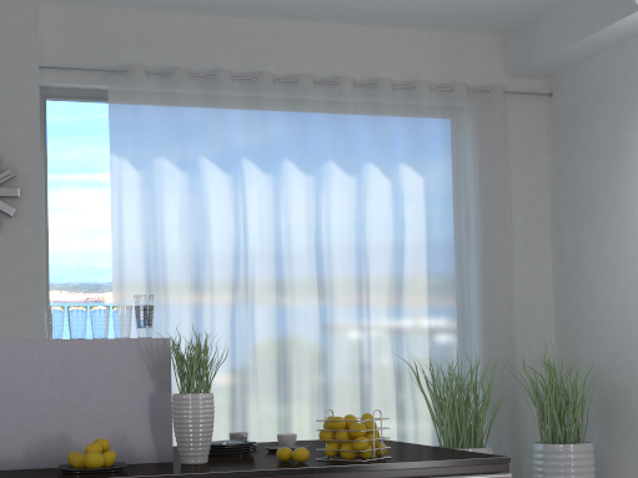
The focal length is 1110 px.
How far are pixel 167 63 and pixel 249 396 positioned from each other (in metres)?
2.22

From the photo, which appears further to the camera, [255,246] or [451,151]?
[451,151]

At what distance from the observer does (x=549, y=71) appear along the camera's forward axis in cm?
794

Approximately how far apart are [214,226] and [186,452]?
3.47m

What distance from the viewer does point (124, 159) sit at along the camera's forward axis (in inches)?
275

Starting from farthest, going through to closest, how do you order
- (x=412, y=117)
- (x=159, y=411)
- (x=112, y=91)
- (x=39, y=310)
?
1. (x=412, y=117)
2. (x=112, y=91)
3. (x=39, y=310)
4. (x=159, y=411)

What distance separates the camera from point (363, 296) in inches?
292

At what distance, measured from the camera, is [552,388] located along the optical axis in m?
7.19

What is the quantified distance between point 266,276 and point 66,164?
1.47 metres

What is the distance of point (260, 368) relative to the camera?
23.3ft

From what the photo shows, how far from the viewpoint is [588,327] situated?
7555mm

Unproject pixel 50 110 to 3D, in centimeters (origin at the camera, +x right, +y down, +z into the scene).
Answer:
(-171, -82, 705)

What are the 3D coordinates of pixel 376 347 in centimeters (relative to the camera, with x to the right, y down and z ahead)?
(38, 73, 742)

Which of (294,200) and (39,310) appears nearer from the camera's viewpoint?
(39,310)

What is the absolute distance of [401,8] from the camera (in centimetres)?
737

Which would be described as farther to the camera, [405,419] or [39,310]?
[405,419]

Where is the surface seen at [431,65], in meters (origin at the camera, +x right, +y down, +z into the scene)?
(0.78, -1.20, 7.87)

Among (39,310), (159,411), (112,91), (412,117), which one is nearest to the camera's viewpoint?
(159,411)

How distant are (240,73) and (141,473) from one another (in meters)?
4.28

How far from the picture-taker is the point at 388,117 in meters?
7.58

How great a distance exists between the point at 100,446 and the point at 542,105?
5352 mm

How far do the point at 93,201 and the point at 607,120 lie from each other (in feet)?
11.1

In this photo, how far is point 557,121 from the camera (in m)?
7.99
